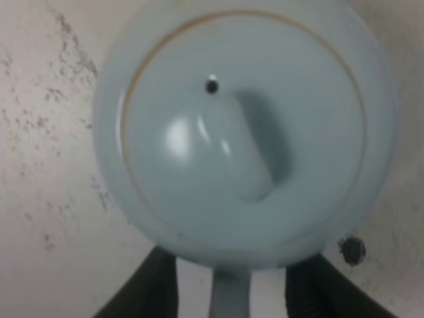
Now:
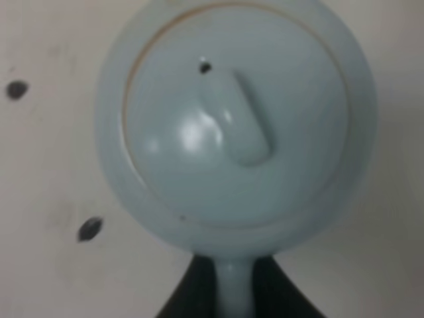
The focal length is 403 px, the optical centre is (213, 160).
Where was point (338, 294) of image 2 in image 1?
out of view
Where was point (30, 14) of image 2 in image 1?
out of view
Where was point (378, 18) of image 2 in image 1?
out of view
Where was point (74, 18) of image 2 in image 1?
out of view
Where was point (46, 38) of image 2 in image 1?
out of view
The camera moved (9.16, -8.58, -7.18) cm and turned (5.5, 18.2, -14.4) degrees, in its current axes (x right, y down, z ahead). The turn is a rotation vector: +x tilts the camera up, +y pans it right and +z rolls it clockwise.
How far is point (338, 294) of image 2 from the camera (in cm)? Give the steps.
Same point in image 1: out of view, so can't triangulate
Estimated depth ~ 26.3 cm
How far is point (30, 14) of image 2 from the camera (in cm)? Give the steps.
Same point in image 1: out of view, so can't triangulate
Estimated depth ~ 20.5 cm
